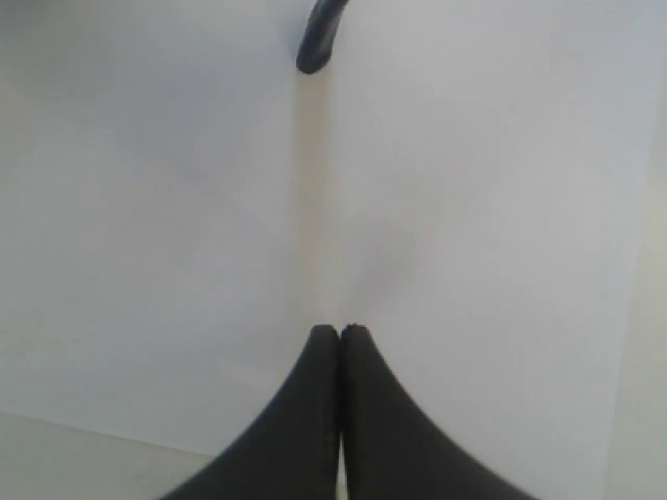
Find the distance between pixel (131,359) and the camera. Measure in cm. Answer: 11.9cm
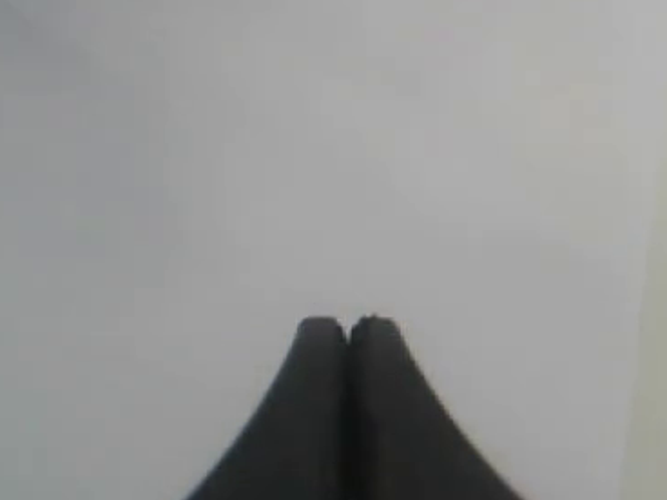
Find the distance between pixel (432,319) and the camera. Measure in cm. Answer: 17.3cm
